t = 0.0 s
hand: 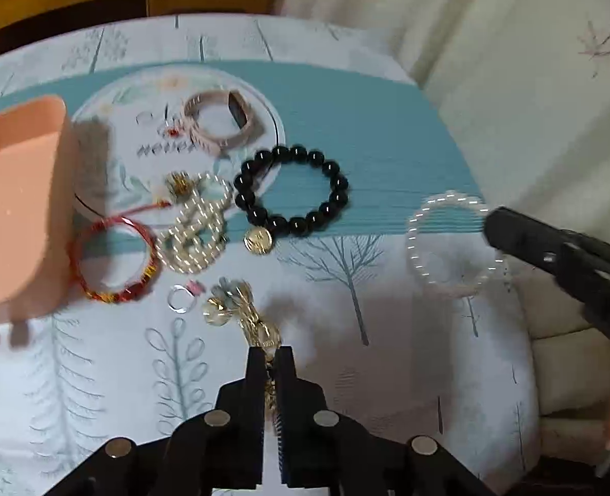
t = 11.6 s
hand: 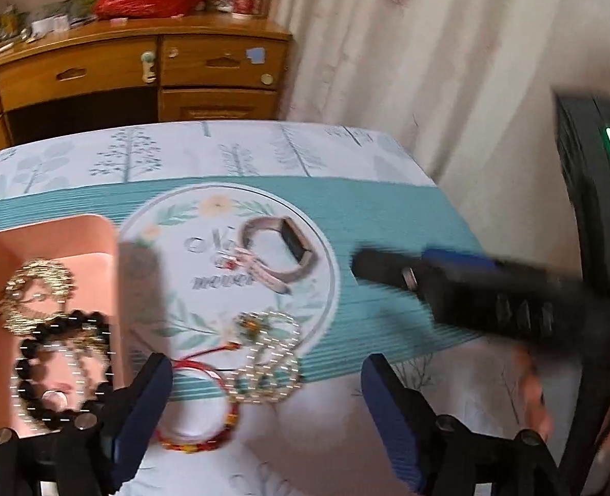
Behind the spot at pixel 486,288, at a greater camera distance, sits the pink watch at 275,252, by 18.9 centimeters.
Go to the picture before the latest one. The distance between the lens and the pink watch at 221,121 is 26.2 centimeters.
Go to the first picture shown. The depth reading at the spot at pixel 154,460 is 5.8 centimeters.
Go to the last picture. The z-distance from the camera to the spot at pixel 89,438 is 5.5 centimeters.
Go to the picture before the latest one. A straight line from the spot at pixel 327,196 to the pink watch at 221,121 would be 11.6 centimeters long.
